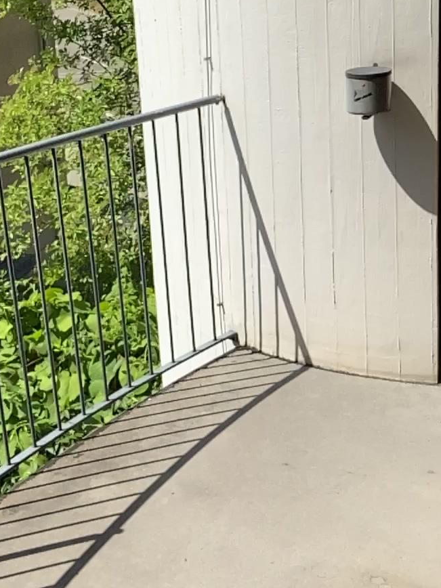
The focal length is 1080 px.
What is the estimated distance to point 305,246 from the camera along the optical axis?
4.03 m

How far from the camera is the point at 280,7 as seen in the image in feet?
12.5

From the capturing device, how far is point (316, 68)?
3.80 m

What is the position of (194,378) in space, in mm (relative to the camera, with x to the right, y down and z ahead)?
(-99, 316, 4097)

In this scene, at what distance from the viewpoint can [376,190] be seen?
3.82m

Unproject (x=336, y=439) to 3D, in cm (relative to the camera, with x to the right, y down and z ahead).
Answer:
(38, 47, 359)

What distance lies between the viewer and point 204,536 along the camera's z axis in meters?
3.06

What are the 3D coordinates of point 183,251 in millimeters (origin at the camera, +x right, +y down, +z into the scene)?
(-146, -170, 4325)

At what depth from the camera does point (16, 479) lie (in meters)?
3.37

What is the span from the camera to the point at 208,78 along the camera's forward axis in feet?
13.7

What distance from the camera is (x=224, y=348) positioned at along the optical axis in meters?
4.37

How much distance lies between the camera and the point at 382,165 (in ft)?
12.4
